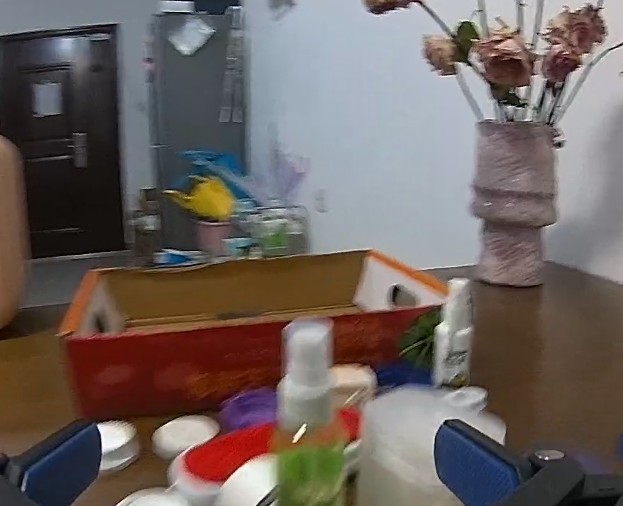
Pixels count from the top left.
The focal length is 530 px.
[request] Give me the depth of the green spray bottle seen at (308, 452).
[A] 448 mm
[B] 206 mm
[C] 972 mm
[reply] B
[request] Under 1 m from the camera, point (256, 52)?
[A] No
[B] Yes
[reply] A
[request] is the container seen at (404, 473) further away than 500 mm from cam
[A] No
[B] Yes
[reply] A
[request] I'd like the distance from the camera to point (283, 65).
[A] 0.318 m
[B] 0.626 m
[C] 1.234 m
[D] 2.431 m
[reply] D
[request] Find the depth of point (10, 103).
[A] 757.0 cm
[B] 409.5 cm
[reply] B
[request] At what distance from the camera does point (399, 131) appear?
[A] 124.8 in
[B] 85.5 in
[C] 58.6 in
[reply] C
